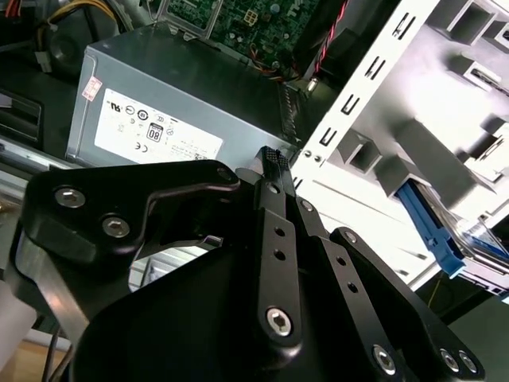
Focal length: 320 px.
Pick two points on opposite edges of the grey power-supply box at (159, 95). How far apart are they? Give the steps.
True size ≈ 16.3 cm
Edge pixels: (78, 94), (284, 97)
Size in pixels = sqrt((284 - 78)^2 + (97 - 94)^2) = 206 px
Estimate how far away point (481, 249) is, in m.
0.285
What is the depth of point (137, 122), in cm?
20.1
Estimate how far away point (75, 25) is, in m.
0.307
